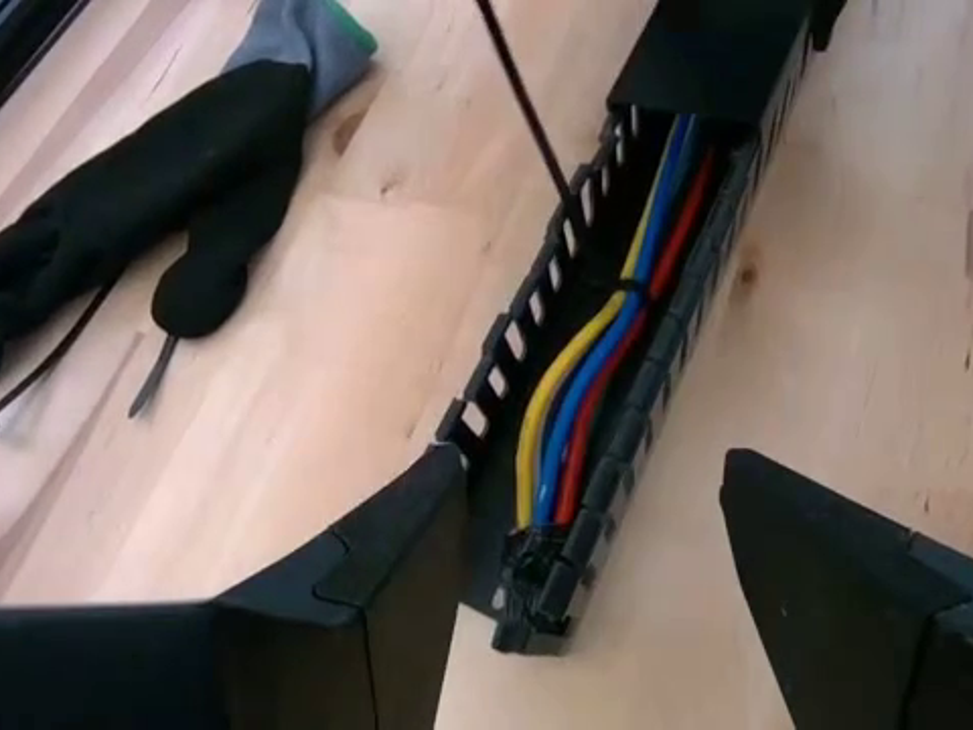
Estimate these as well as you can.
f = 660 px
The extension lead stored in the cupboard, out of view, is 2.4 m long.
Is the smooth black lid @ (700, 59) less than 0.4 m from the gripper's fingertips? Answer yes or no. yes
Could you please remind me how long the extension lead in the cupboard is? The extension lead in the cupboard is 2.4 m long.
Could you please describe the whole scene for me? A black slotted channel holding yellow, blue and red cables lies on a light wooden surface, with a smooth black cover over its far end. A black and grey fabric item that looks like a glove lies to the left, near some thin dark strips. Two black gripper jaws reach in from the bottom of the view.
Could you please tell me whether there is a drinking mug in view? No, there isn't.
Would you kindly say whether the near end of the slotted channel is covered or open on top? The near end of the channel is open on top.
